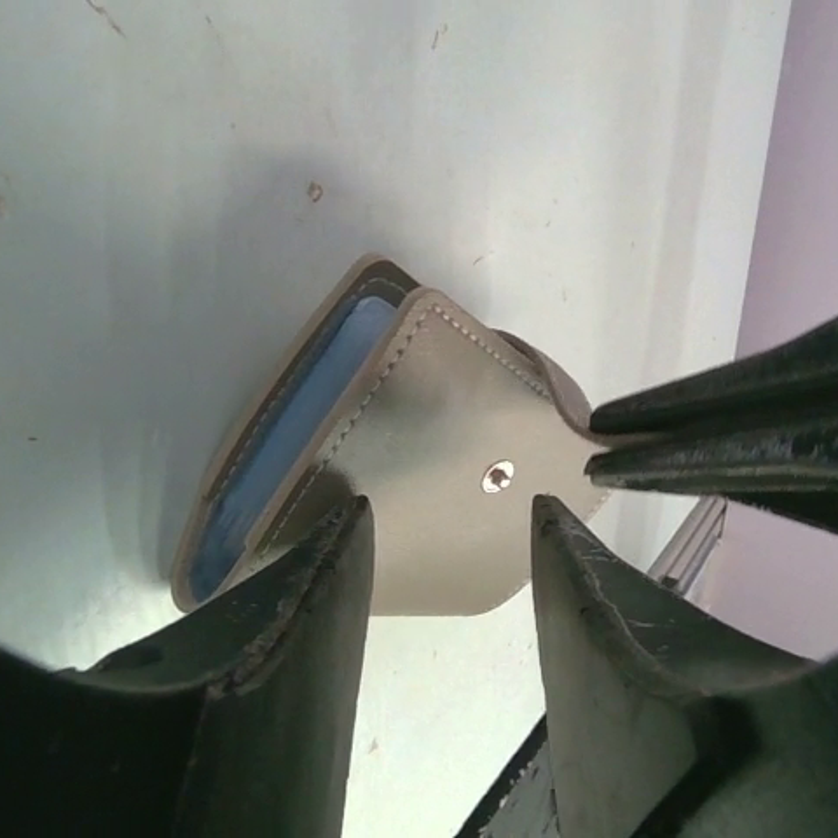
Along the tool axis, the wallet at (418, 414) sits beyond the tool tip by 16 mm.
